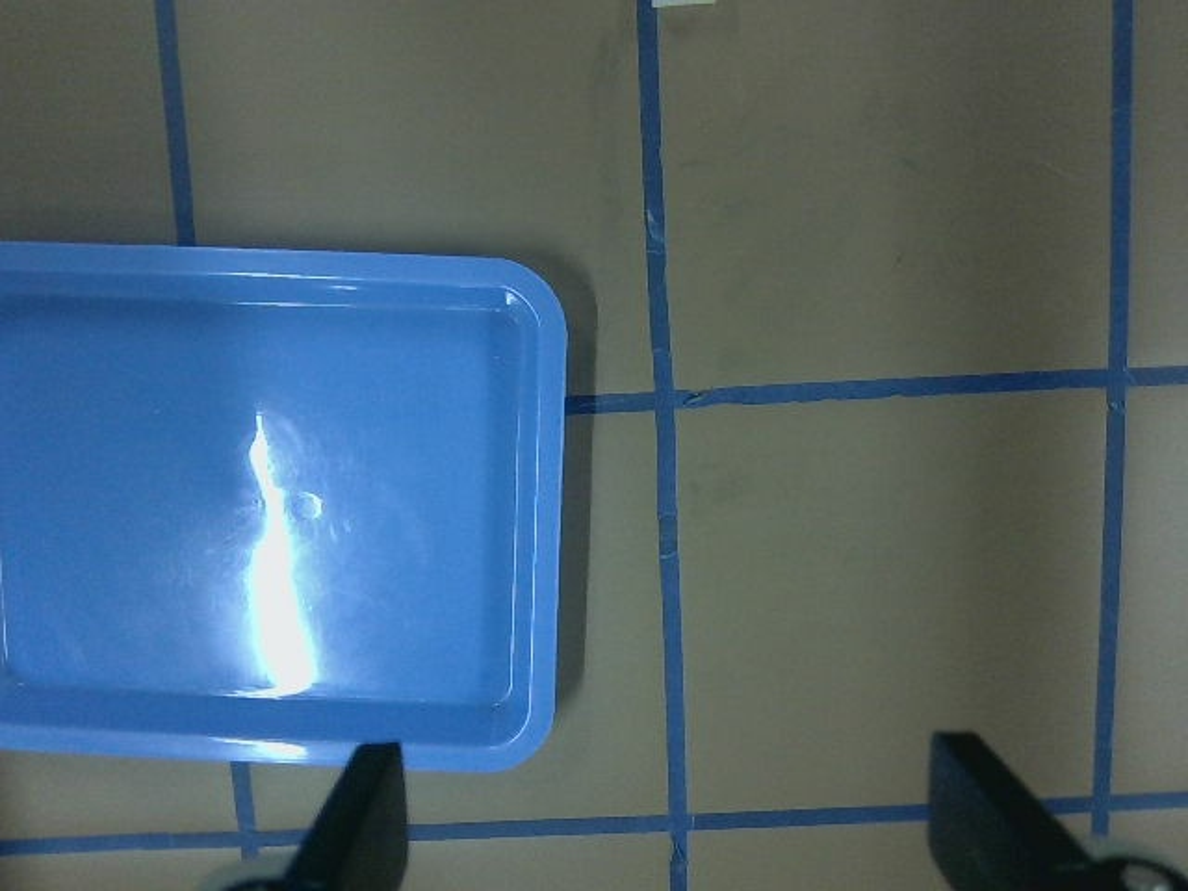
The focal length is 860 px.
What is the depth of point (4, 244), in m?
0.42
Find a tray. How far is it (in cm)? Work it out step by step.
Location: (283, 459)
Edge pixels: (267, 759), (284, 251)
Size in pixels = √((284 − 267)² + (759 − 251)²) = 508 px
Physical size ≈ 26.4 cm
Distance from the camera = focal length × physical size / size in pixels = 860 × 26.4 / 508 = 44.7 cm
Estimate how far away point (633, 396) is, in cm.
45.7
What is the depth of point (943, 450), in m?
0.46
